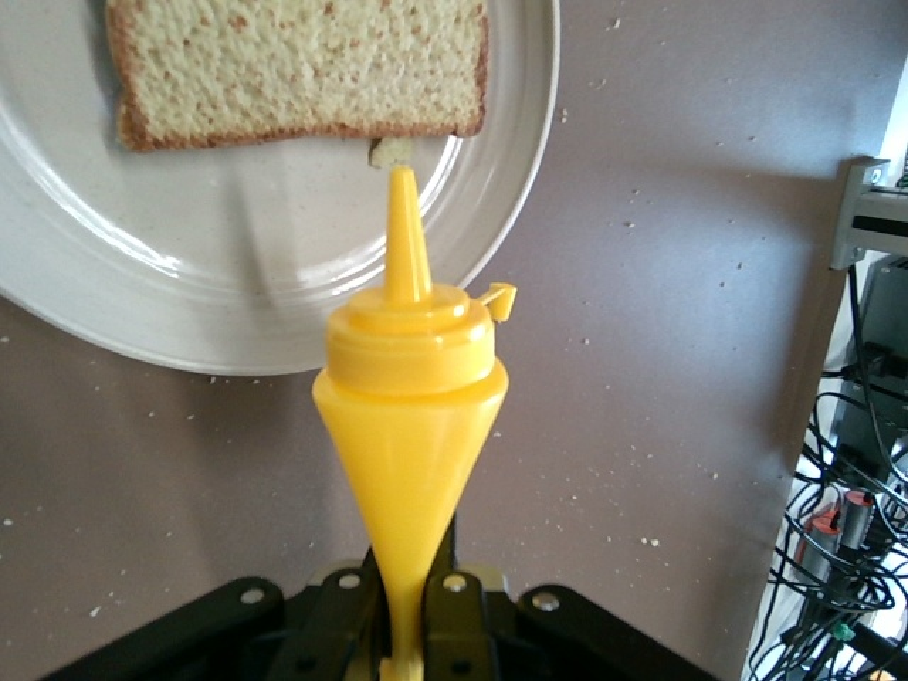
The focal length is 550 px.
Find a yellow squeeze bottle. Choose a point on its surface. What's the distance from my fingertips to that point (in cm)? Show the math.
Where the fingertips would meet: at (421, 542), depth ≈ 16.4 cm
Yellow squeeze bottle: at (412, 386), depth ≈ 11.5 cm
Forward = object depth - fingertip depth = 11.5 - 16.4 = -4.9 cm
Right of the fingertips ≈ 0.1 cm
Down from the fingertips ≈ -5.1 cm
Distance = √(forward² + right² + down²) = √((-4.9)² + 0.1² + (-5.1)²) = 7.1 cm
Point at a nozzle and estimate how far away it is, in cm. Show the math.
Position in the image: (407, 277)
Edges: (408, 168), (408, 304)
Span in the image = 304 - 168 = 136 px
Physical span ≈ 3.0 cm
Depth = focal length · physical span / span in the image = 550 · 3.0 / 136 = 12.1 cm
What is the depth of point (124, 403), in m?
0.188
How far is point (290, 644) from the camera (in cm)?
9.2
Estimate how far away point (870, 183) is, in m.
0.407
